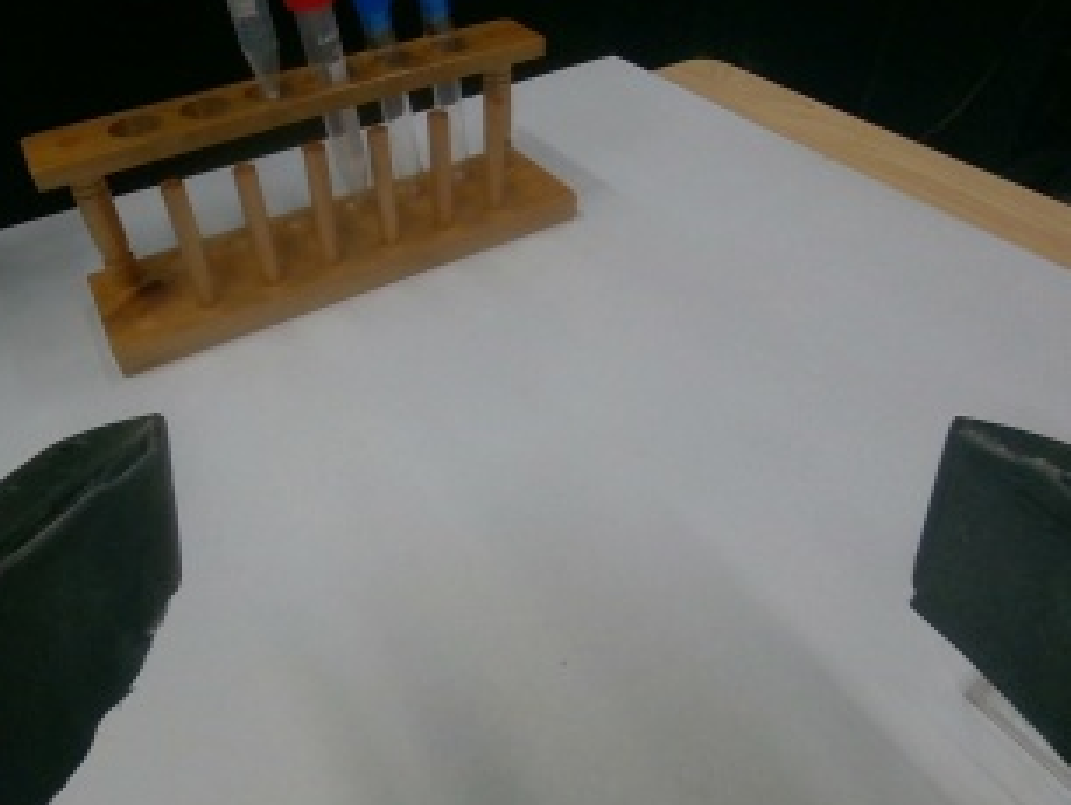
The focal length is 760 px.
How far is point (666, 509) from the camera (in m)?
0.268
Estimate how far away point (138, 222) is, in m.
0.425
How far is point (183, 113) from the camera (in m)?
0.327
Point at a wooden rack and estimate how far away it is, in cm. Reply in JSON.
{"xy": [183, 299], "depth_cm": 34.7}
